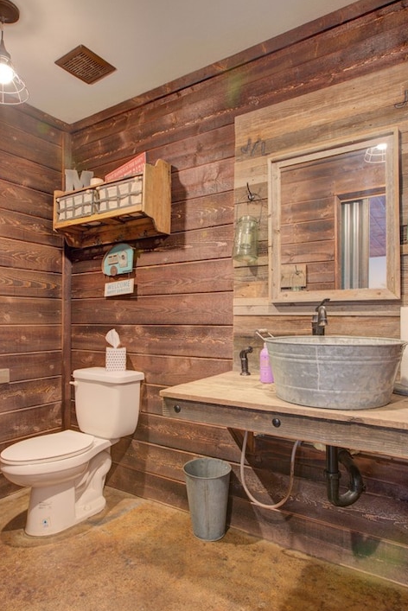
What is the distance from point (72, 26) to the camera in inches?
69.5

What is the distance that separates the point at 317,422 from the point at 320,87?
147 centimetres

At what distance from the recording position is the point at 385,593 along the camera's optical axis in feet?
4.90

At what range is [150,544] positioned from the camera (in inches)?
69.3

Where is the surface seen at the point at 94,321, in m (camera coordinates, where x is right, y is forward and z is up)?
(-0.71, 2.49, -0.11)

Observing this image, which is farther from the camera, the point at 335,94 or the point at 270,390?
the point at 335,94

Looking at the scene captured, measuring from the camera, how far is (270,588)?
59.3 inches

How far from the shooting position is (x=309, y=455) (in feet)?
5.66

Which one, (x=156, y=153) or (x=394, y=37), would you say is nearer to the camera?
(x=394, y=37)

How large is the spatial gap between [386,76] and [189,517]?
7.27 feet

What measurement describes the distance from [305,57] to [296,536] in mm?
2161

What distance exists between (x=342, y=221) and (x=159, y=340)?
112 centimetres

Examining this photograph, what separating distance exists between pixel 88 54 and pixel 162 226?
3.02ft

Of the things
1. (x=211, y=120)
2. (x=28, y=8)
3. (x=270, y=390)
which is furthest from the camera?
(x=211, y=120)

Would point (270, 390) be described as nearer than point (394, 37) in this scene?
Yes

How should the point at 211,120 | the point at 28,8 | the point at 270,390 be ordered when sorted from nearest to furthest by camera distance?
the point at 270,390 → the point at 28,8 → the point at 211,120

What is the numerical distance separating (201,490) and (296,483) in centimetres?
42

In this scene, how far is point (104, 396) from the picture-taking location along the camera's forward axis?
2.10 metres

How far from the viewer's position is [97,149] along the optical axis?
2.55 m

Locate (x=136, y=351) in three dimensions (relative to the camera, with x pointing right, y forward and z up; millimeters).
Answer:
(-407, 2290, -275)

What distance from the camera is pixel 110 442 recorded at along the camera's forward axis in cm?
208

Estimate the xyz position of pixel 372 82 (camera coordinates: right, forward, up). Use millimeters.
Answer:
(686, 1668, 910)

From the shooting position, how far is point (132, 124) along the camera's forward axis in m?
2.38
